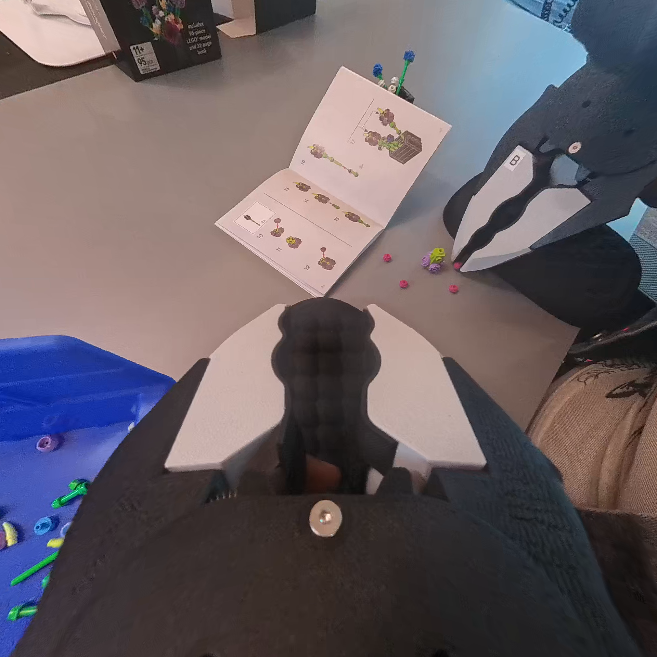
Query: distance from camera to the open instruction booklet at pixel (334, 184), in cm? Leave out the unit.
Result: 26.9
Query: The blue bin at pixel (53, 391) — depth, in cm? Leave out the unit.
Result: 12.1
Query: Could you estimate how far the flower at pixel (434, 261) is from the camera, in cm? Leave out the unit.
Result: 24.1
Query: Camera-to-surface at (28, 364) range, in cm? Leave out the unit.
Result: 10.0
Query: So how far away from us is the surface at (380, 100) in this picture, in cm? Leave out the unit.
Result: 24.9
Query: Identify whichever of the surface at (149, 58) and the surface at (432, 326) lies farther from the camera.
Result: surface at (149, 58)
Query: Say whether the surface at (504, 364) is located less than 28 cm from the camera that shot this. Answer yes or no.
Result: Yes.
